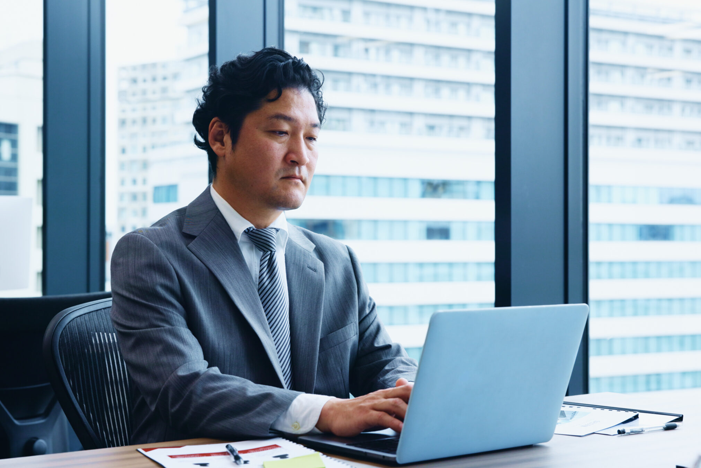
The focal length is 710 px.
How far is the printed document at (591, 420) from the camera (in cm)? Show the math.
Opposite edges: (560, 408), (636, 416)
Real span across the line of sight ≈ 13.1 cm
Span in pixels = √((636 - 560)² + (416 - 408)²) = 76 px
Depth = focal length × real span / span in pixels = 710 × 13.1 / 76 = 122.4 cm
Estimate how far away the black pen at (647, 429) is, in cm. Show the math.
Opposite edges: (617, 432), (678, 425)
Real span across the line of sight ≈ 10.0 cm
Span in pixels = √((678 - 617)² + (432 - 425)²) = 61 px
Depth = focal length × real span / span in pixels = 710 × 10.0 / 61 = 116.4 cm
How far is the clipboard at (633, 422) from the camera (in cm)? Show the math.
Opposite edges: (561, 408), (680, 422)
Real span across the line of sight ≈ 20.7 cm
Span in pixels = √((680 - 561)² + (422 - 408)²) = 120 px
Depth = focal length × real span / span in pixels = 710 × 20.7 / 120 = 122.5 cm
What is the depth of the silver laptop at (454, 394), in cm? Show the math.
Opposite edges: (299, 438), (563, 400)
Real span across the line of sight ≈ 36.7 cm
Span in pixels = √((563 - 299)² + (438 - 400)²) = 267 px
Depth = focal length × real span / span in pixels = 710 × 36.7 / 267 = 97.6 cm
